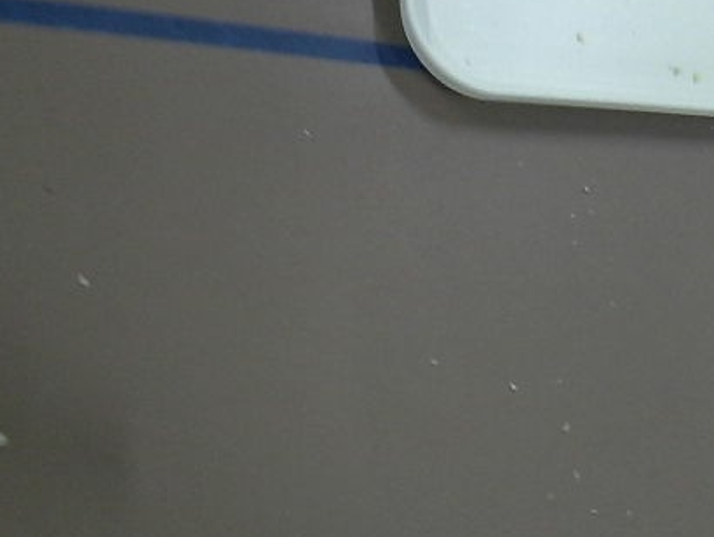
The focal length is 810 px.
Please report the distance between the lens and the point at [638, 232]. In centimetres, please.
35.3 centimetres

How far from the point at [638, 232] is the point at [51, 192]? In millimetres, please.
238 millimetres

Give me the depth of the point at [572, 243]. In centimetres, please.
33.9 centimetres

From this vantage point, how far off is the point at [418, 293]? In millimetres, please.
309 millimetres

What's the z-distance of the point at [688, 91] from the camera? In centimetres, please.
37.2 centimetres

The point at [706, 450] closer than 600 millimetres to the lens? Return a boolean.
true

